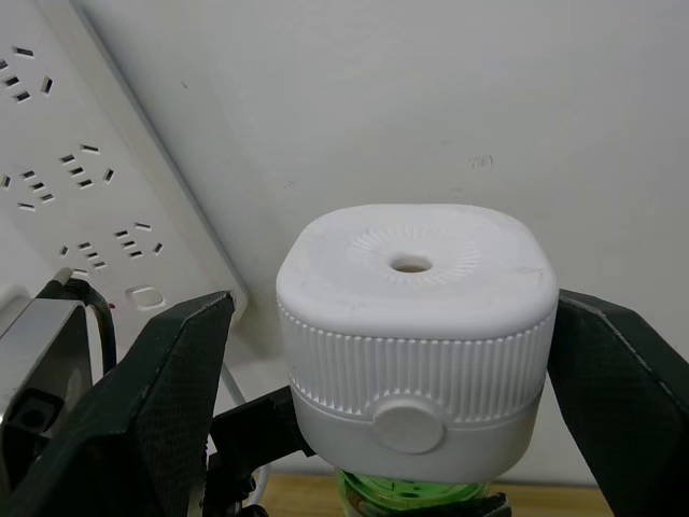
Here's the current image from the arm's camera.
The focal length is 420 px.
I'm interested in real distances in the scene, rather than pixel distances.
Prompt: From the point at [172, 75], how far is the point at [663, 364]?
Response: The distance is about 0.215 metres.

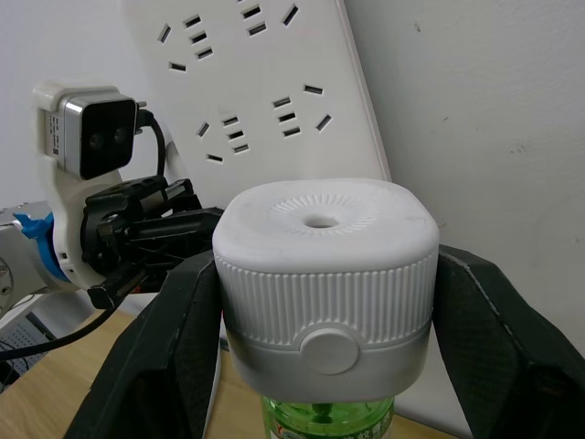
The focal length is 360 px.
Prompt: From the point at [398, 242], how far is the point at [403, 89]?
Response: The distance is about 0.118 metres.

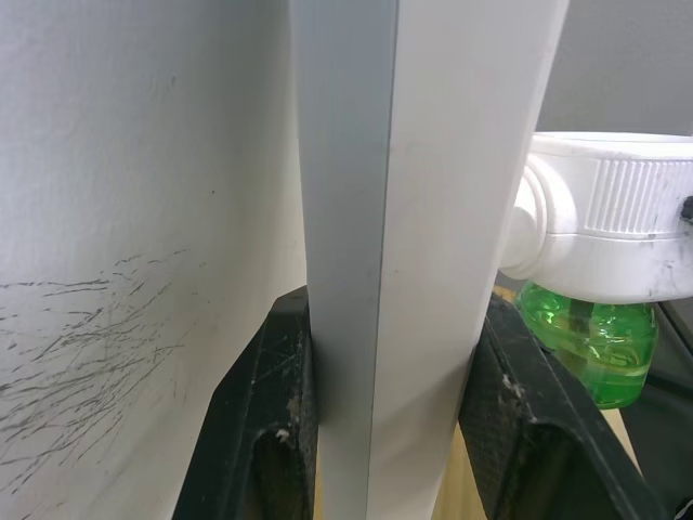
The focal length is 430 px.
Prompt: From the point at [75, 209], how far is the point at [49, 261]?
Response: The distance is about 0.010 metres.

